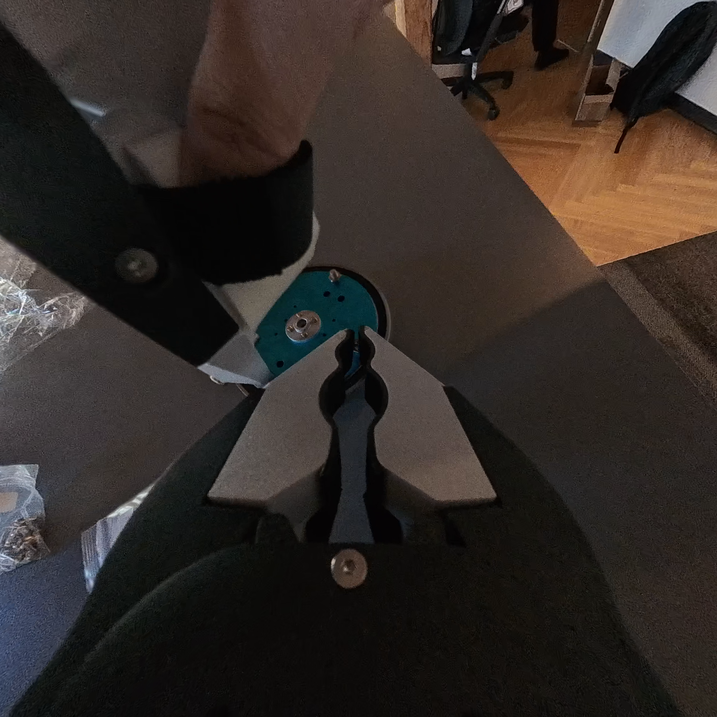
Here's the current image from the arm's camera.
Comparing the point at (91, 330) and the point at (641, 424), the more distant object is the point at (91, 330).
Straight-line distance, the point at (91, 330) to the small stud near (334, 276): 217mm.
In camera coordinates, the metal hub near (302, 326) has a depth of 166mm.
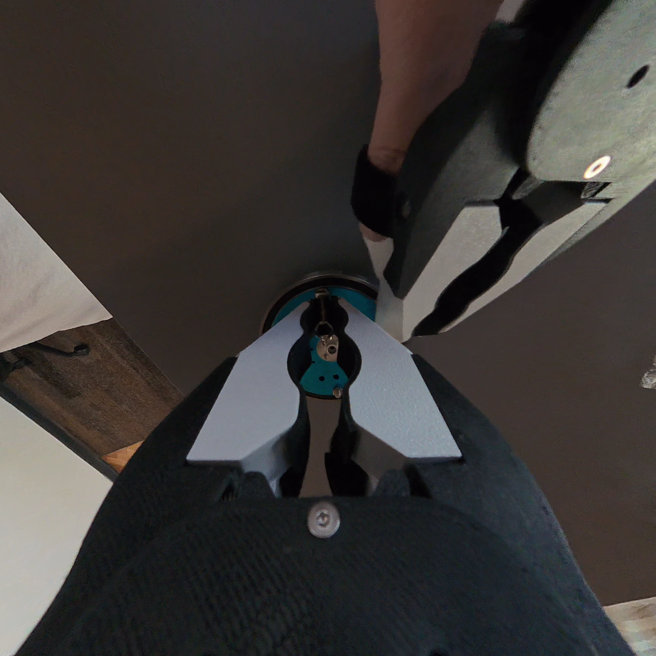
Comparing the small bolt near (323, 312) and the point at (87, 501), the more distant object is the point at (87, 501).
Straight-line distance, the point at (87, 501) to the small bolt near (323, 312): 2574mm.
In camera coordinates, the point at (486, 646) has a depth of 37mm.
